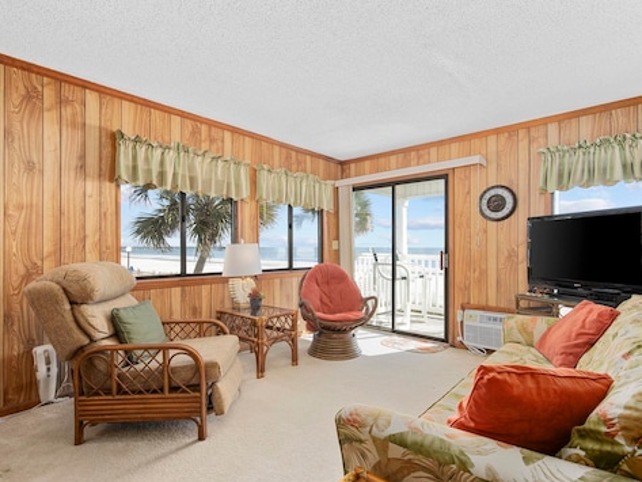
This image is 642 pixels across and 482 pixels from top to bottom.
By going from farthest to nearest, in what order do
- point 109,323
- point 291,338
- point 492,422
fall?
point 291,338
point 109,323
point 492,422

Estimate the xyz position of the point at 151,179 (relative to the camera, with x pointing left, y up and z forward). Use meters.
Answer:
(1.52, 0.54, 3.18)

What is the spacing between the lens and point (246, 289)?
11.9ft

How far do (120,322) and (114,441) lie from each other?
0.70m

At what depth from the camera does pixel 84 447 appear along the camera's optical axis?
2.02 meters

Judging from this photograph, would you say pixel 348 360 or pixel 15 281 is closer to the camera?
pixel 15 281

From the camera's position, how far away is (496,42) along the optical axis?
2.29m

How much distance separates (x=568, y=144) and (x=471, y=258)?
146 cm

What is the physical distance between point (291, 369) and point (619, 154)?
351cm

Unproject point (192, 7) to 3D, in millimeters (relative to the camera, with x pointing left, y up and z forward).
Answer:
(715, 1296, 1984)

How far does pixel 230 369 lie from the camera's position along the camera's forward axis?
8.17 ft

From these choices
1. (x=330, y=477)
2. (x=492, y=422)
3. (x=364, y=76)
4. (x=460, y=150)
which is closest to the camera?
(x=492, y=422)

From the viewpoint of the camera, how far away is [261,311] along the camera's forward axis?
3.47 meters

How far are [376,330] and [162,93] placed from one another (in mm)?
3737

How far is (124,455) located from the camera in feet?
6.38

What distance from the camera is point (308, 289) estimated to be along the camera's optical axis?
3.93m

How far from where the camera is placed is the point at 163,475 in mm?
1770

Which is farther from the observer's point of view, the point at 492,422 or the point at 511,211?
the point at 511,211

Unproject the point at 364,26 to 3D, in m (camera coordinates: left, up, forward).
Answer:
(-0.26, 1.28, 2.13)

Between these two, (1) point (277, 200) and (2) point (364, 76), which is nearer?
(2) point (364, 76)

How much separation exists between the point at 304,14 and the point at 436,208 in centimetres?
302

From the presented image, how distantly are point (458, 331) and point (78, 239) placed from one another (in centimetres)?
386

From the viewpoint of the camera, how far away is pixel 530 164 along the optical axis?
3.63 m
